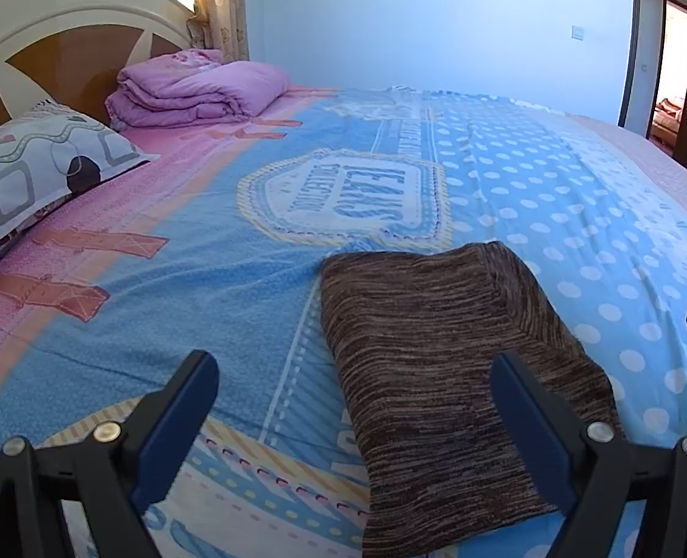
Where in the image can you see the folded pink quilt? If it isn't there, say 'skip'.
(196, 91)
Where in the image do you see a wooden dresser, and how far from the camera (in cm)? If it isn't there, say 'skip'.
skip
Where in the image do you see a folded brown garment, and how far from the camera (in cm)? If it isn't there, say 'skip'.
(452, 386), 22.9 centimeters
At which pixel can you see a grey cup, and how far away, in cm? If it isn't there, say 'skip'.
skip
